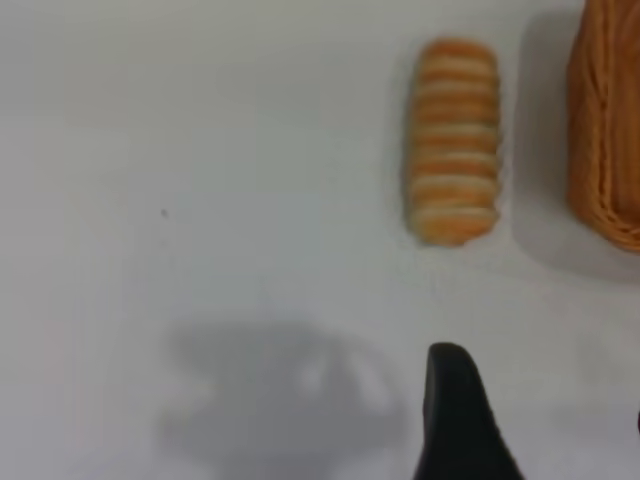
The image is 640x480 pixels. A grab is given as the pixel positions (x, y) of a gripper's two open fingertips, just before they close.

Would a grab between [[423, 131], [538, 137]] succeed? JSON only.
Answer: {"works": false, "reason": "finger_hits_object"}

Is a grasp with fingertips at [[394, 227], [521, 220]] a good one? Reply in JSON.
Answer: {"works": false, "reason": "off_balance"}

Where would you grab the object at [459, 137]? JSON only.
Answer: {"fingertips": [[390, 143], [507, 151]]}

